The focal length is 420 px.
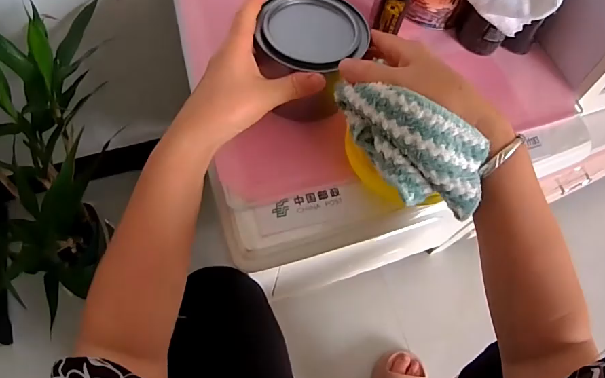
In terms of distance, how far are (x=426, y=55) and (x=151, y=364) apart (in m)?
0.307

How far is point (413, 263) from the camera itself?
83.9 cm

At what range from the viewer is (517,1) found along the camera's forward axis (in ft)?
1.117

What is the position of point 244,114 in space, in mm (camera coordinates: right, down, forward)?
(-43, -55, 303)

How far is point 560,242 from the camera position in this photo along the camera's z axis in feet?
0.826

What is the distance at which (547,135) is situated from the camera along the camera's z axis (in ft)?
1.344

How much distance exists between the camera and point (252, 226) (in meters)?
0.331

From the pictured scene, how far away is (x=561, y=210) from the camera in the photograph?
1008mm

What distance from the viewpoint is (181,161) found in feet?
0.938

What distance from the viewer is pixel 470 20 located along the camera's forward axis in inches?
16.91

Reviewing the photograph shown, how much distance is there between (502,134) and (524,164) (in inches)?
1.07

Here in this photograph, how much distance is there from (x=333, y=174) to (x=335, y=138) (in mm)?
34

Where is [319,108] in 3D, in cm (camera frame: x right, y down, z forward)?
(1.6, -7.2, 36.9)

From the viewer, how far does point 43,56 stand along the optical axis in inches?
13.59

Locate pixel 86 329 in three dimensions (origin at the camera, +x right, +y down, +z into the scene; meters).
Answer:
(-0.165, 0.111, 0.277)

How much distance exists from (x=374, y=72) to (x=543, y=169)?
0.259 m

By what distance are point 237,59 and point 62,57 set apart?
10.83 inches
